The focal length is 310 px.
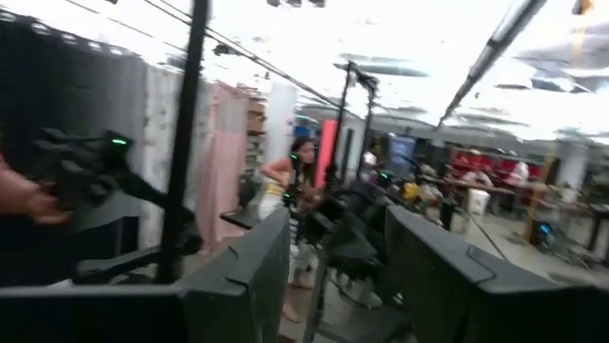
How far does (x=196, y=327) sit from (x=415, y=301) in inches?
2.61

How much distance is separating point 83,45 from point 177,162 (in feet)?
6.923

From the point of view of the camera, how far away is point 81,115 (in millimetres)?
2118

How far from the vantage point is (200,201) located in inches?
127.24

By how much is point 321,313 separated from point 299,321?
1.493 feet

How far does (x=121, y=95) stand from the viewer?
2.369 meters

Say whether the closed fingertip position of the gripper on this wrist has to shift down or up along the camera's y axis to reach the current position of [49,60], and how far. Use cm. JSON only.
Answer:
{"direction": "up", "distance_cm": 69.6}

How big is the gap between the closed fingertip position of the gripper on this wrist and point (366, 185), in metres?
0.402

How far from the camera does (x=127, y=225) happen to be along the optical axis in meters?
2.769

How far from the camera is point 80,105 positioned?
6.907 feet

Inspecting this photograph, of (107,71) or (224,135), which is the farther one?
(224,135)

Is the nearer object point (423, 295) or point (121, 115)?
point (423, 295)

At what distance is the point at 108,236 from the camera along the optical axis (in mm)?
2722

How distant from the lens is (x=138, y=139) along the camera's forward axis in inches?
100.20

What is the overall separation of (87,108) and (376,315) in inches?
92.82

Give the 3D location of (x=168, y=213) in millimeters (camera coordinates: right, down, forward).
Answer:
(-264, 88, 608)

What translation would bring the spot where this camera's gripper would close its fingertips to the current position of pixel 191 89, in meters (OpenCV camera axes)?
(-0.221, -0.171, 0.475)

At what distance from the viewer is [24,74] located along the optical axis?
1.790m

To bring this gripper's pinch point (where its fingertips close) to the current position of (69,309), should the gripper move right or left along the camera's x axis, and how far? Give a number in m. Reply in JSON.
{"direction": "left", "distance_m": 0.036}

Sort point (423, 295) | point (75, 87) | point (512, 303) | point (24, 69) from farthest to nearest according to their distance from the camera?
point (75, 87), point (24, 69), point (423, 295), point (512, 303)

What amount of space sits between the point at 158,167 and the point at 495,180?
501.3 cm

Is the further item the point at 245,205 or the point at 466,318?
the point at 245,205

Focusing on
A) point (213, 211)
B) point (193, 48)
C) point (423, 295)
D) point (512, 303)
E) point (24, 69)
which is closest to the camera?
point (512, 303)

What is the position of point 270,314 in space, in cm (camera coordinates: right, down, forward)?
(-0.8, 3.8, 8.1)

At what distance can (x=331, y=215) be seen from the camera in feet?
1.339

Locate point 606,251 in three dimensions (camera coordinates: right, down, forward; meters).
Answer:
(4.193, 1.128, 4.242)

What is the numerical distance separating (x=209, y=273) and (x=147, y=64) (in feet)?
9.549
